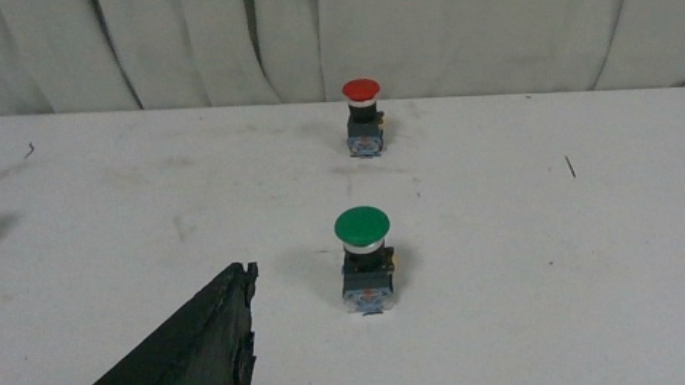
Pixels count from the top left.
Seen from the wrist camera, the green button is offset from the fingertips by 46 mm left.
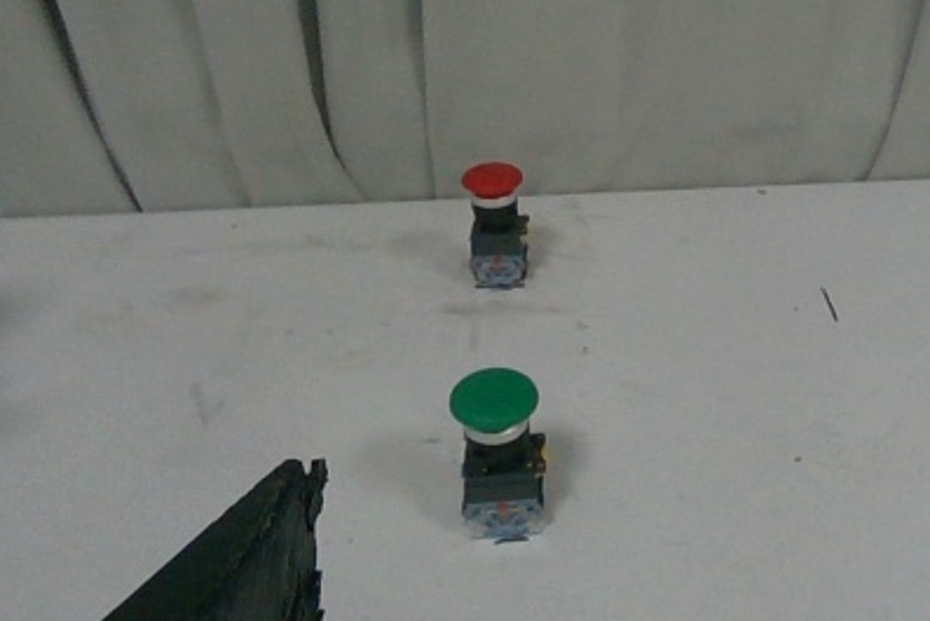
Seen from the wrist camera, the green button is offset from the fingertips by 47 mm left.
